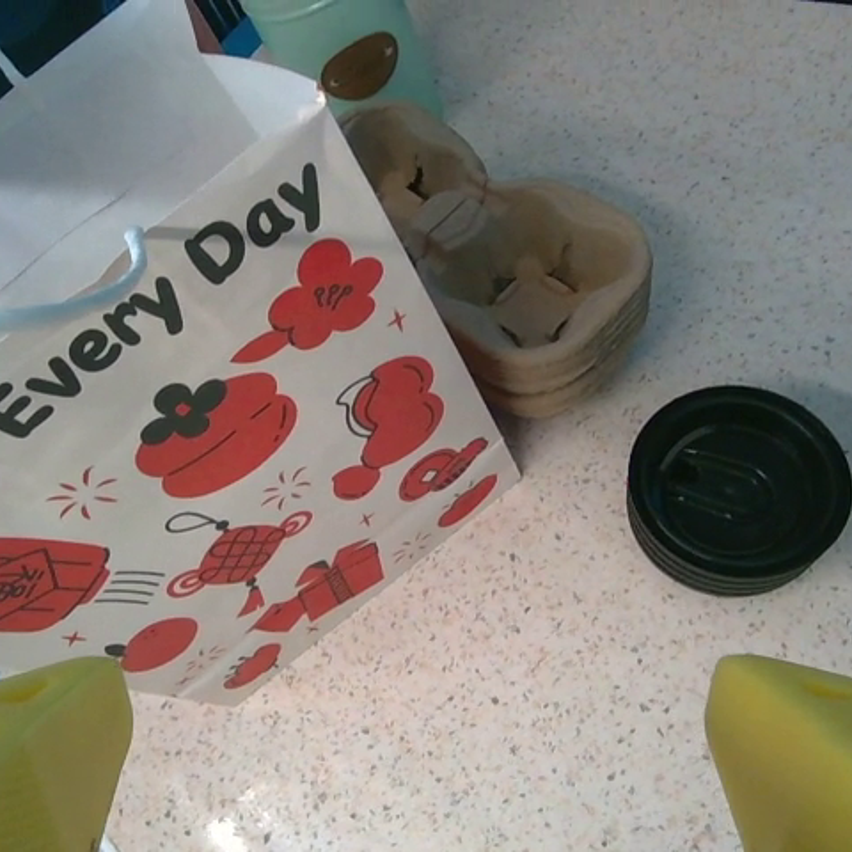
For the next grasp on the glossy round black lid at (741, 483), shift left or shift right?
Right
What's the range from the camera to the bag at (180, 474)?
9.3 inches
What's the remaining forward stroke to the glossy round black lid at (741, 483)?
8.0 inches
Lateral offset direction of the bag at (180, 474) relative to the TCP: left or right?
Left
